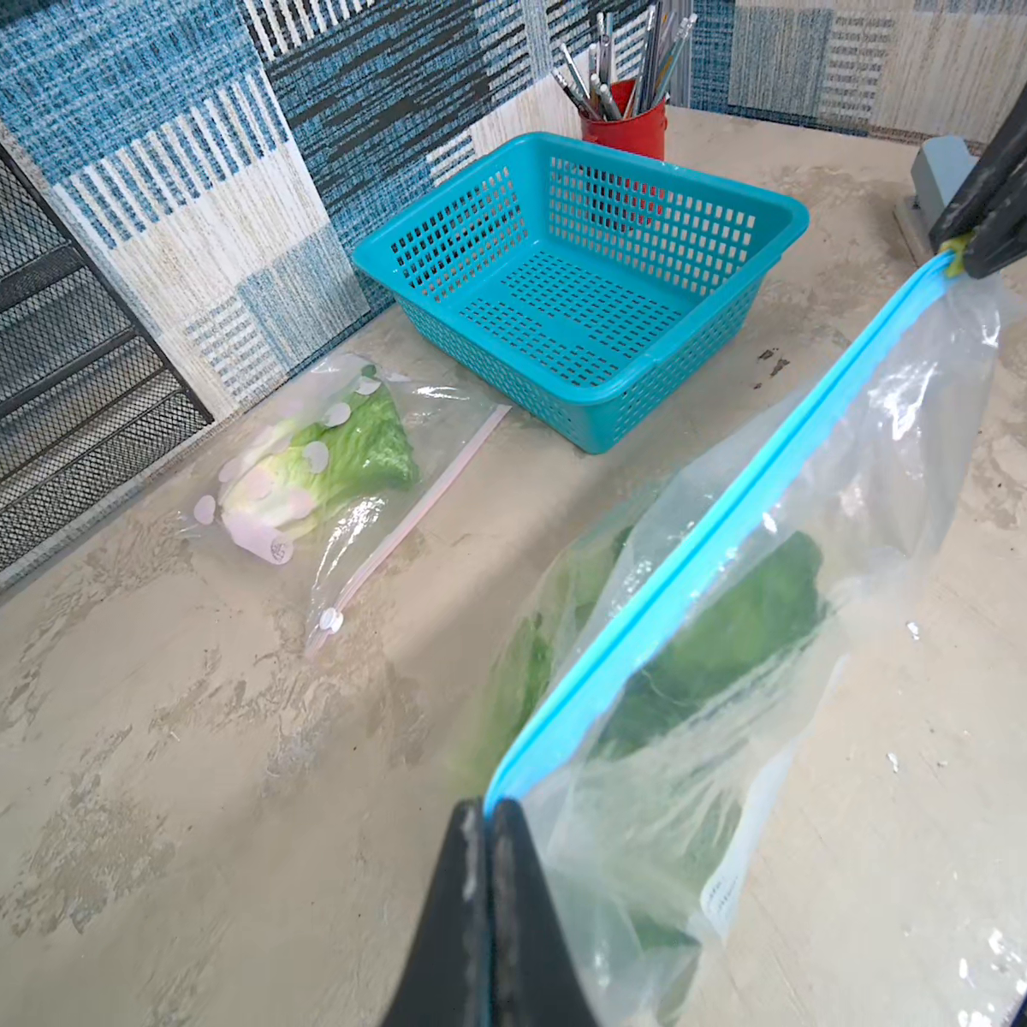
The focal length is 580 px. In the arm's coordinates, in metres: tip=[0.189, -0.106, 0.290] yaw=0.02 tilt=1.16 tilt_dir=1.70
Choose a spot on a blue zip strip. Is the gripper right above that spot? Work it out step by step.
Blue zip strip: pixel (536, 750)
Going straight down, the gripper lands at: (618, 938)
Error right in the picture ≈ 0.009 m (measured in the arm's xy plane; from this camera angle, the point appears left of the landing spot)
Error up in the picture ≈ 0.009 m
Picture right, in the arm's axes = (cos(yaw), sin(yaw)) = (cos(0.02), sin(0.02)) = (1.000, 0.020)
Picture up, in the arm's axes = (-sin(yaw), cos(yaw)) = (-0.020, 1.000)
Move = error right × picture right + error up × picture up = 0.009 × (1.000, 0.020) + 0.009 × (-0.020, 1.000) = (0.009, 0.009) m
New position = tip + move = (0.189, -0.106) + (0.009, 0.009) = (0.198, -0.097) m
Distance to move = √(0.009² + 0.009²) = 0.013 m
Lined up (within 0.02 m)? 0.013 < 0.02, so yes
